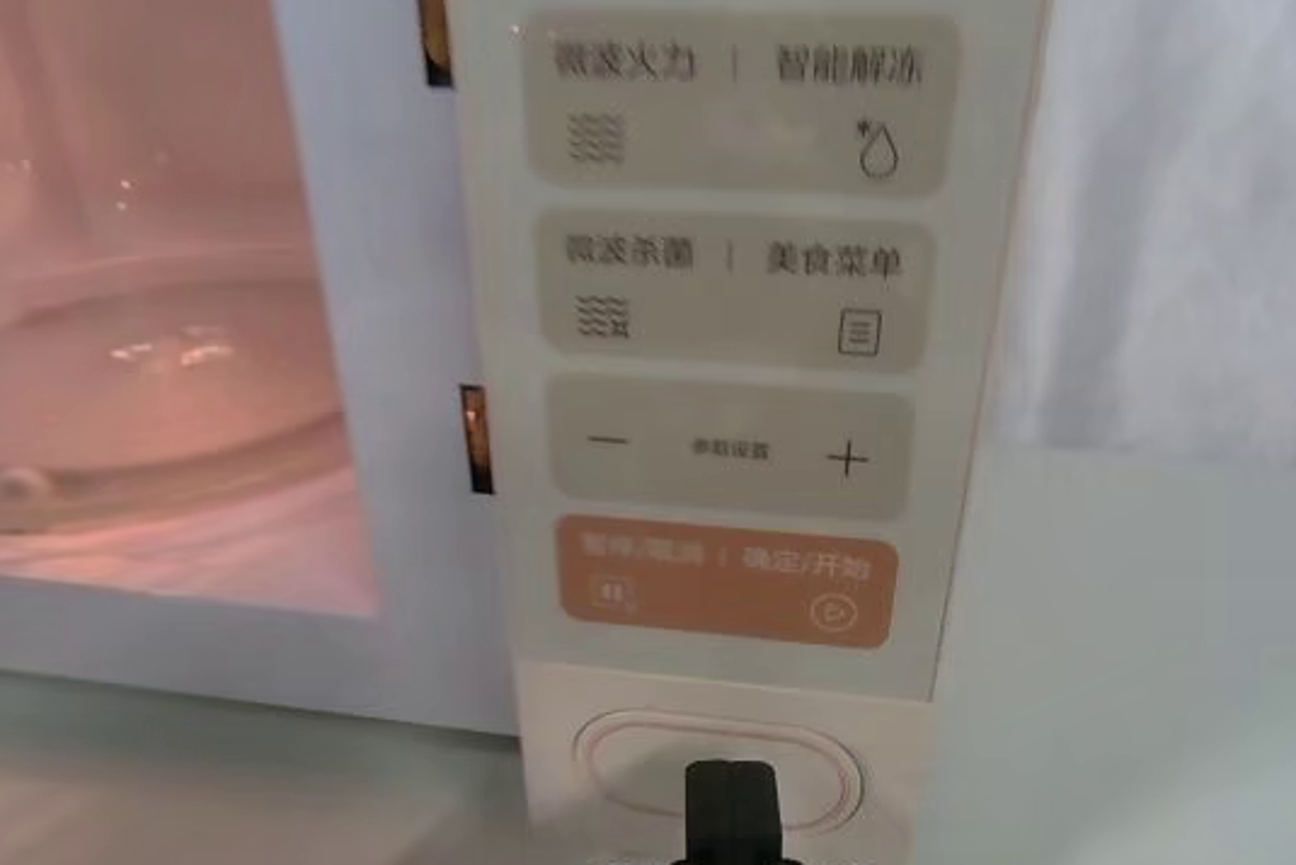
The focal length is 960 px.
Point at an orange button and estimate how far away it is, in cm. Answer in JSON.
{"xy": [725, 580], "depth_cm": 16.5}
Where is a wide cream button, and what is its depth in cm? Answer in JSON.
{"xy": [650, 764], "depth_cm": 18.9}
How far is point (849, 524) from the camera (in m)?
0.155
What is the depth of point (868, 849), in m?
0.193
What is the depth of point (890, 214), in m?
0.131
